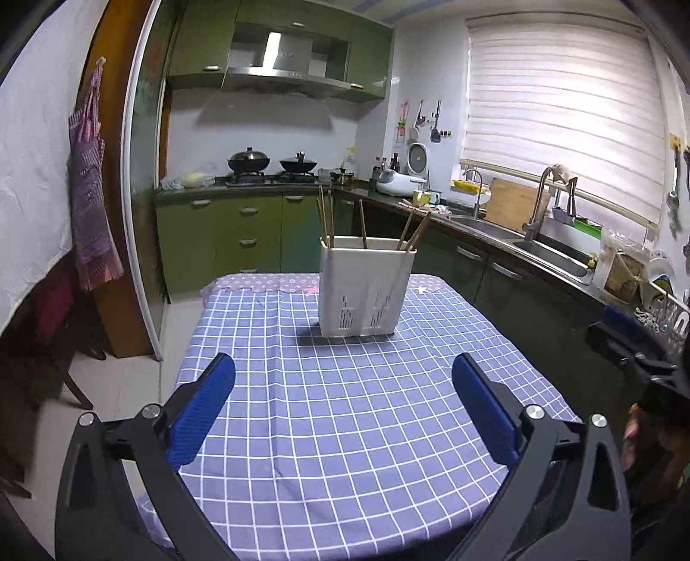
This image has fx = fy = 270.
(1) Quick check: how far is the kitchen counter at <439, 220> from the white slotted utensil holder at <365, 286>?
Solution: The kitchen counter at <439, 220> and the white slotted utensil holder at <365, 286> sit about 86.5 centimetres from each other.
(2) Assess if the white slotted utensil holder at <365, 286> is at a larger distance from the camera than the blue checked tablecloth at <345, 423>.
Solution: Yep
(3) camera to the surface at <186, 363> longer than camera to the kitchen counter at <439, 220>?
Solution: Nope
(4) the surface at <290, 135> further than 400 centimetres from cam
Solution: Nope
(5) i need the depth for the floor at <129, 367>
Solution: The z-distance from the camera to the floor at <129, 367> is 106.1 centimetres.
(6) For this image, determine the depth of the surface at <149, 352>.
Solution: The distance between the lens and the surface at <149, 352> is 117.4 centimetres.
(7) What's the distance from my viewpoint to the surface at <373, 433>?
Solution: By my estimate, the surface at <373, 433> is 28.0 centimetres from the camera.
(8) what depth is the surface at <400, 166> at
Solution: The z-distance from the camera to the surface at <400, 166> is 198.5 centimetres.
